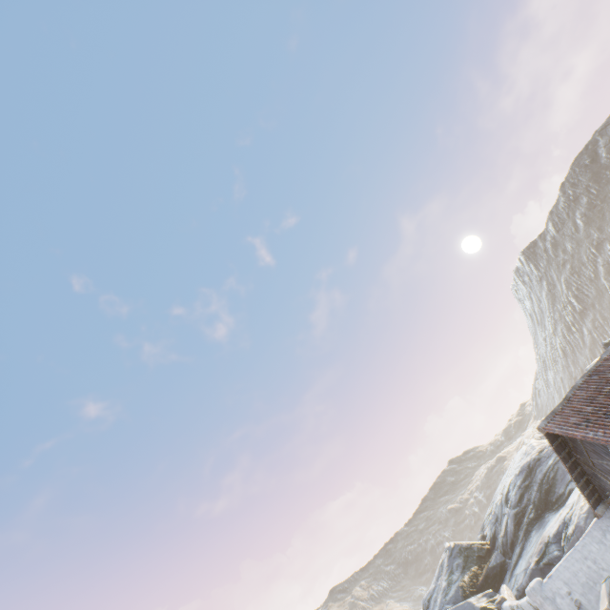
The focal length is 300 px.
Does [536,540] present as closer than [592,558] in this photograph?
No

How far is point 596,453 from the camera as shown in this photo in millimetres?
11594

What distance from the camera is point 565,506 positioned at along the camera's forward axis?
19.9 m

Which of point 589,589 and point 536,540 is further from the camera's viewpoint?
point 536,540

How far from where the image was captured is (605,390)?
1213cm

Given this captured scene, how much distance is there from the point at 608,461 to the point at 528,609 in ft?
24.5

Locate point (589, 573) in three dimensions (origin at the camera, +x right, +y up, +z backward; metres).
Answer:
(10.95, -10.33, -11.74)

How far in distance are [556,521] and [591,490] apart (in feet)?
34.1

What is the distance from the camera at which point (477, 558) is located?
986 inches

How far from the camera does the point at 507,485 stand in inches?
1069

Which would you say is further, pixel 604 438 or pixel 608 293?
pixel 608 293

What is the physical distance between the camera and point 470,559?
24875 millimetres

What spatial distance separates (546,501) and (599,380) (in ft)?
54.1

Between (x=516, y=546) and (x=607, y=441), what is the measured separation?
19.3 m

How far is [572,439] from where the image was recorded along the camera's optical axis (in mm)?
12188

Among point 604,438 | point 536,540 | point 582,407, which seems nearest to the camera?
point 604,438

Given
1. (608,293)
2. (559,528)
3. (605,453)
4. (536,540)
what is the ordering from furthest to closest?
(608,293) > (536,540) > (559,528) > (605,453)

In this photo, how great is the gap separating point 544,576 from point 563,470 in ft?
26.7

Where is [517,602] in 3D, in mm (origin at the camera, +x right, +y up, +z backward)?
(9685, -13603, -13930)

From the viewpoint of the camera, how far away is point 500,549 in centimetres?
2427

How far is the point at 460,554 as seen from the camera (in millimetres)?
25266

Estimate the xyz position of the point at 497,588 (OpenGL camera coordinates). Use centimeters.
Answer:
(1398, -2064, -2220)

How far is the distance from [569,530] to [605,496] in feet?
21.6
